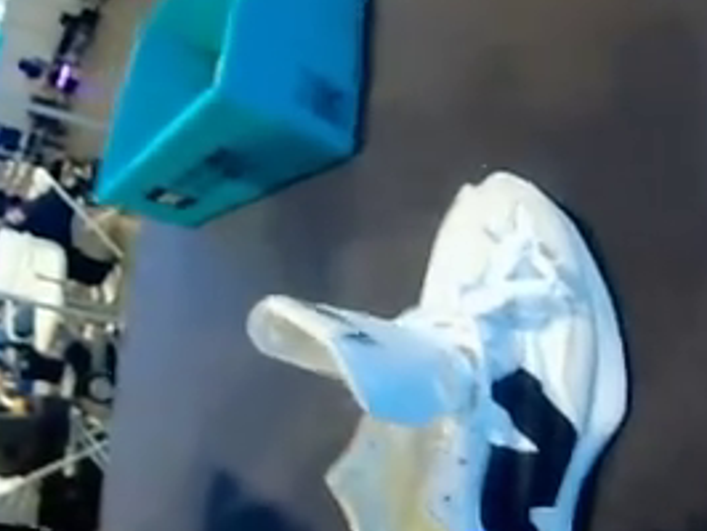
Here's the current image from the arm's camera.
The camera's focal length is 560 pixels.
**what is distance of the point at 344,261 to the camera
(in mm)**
Roughly 473 mm.

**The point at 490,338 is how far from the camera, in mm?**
Roughly 238 mm.

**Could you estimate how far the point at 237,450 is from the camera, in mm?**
Roughly 530 mm.

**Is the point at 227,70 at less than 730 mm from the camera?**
Yes.

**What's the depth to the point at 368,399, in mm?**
Roughly 178 mm.

